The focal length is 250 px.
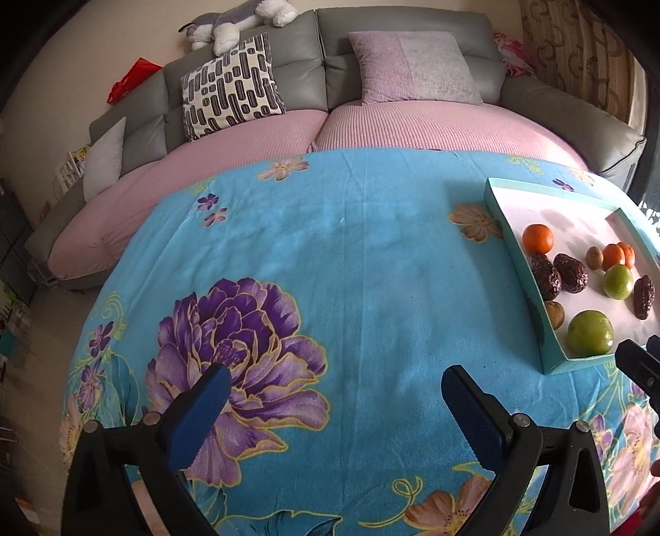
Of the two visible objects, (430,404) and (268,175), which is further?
(268,175)

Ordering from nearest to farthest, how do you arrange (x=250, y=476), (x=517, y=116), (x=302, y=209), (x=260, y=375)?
(x=250, y=476), (x=260, y=375), (x=302, y=209), (x=517, y=116)

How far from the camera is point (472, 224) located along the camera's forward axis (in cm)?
24.8

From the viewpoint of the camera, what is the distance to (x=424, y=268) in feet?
0.721

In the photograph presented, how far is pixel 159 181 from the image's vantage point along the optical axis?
554 millimetres

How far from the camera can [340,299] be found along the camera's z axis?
212 mm

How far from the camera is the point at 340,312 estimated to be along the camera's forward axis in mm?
204

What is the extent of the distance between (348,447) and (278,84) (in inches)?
42.14

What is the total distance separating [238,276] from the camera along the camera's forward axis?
250mm

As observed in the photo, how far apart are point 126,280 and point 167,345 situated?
17.0cm

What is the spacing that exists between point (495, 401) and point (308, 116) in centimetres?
90.7

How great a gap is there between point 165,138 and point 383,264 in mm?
1305

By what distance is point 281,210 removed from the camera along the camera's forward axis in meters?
0.309

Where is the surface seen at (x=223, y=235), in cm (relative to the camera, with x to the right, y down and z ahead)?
(-14.4, -7.2, 30.0)

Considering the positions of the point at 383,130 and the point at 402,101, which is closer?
the point at 383,130

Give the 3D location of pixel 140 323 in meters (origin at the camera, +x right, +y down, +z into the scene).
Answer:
(-0.222, 0.038, 0.226)

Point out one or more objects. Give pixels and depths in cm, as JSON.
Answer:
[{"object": "flowered cloth", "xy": [351, 248], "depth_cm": 25.1}]

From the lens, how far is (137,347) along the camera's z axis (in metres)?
0.207
